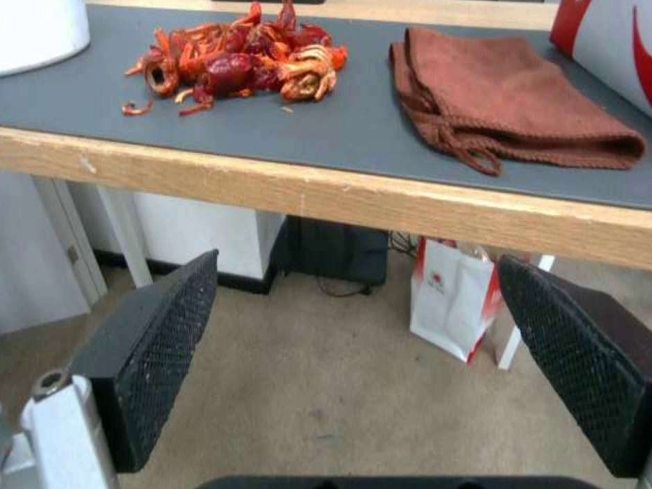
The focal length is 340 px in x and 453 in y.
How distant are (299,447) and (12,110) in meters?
0.817

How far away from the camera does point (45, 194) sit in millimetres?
1006

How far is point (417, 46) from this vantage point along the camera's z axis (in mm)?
347

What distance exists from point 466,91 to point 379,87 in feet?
0.264

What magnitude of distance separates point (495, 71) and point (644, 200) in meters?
0.167

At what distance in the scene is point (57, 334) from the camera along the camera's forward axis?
112.8 cm

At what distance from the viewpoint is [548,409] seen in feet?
3.130

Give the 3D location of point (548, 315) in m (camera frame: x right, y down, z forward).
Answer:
(0.062, 0.015, 0.092)

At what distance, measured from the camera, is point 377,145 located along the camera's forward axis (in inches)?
9.23

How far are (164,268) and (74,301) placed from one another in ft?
0.971

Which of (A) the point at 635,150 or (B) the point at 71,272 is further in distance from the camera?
(B) the point at 71,272

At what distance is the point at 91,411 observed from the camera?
0.066m

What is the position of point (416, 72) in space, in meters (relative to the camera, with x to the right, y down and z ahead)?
(0.081, -0.115, 0.298)

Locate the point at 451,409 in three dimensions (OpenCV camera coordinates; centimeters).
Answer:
(36.2, 35.6, 95.8)

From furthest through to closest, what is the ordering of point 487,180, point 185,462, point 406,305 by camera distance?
point 406,305
point 185,462
point 487,180

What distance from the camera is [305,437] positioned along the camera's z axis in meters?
0.916

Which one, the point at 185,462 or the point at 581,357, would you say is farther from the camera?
the point at 185,462

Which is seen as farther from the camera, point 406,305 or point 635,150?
point 406,305

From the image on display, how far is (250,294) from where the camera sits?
1235mm

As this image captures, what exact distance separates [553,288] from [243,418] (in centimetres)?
97.5

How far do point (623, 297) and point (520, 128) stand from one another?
4.320 feet

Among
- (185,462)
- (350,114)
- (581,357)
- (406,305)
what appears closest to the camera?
(581,357)

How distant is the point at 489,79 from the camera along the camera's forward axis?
11.78 inches
